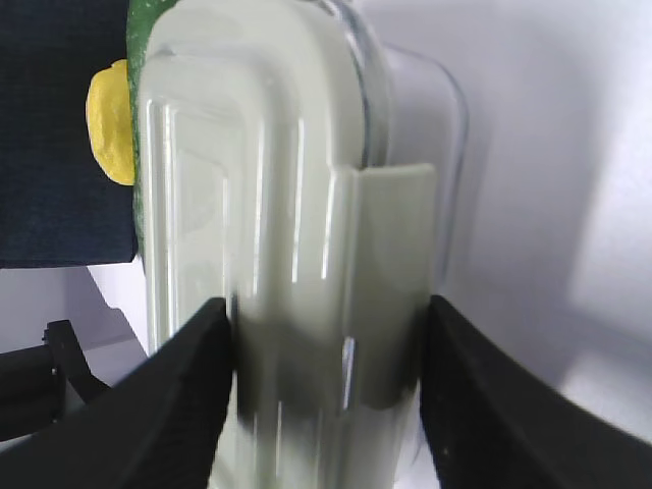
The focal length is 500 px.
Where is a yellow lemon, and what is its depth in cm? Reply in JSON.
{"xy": [107, 102], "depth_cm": 26.3}
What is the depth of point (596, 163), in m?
0.103
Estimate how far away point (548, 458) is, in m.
0.060
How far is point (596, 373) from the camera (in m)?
0.109
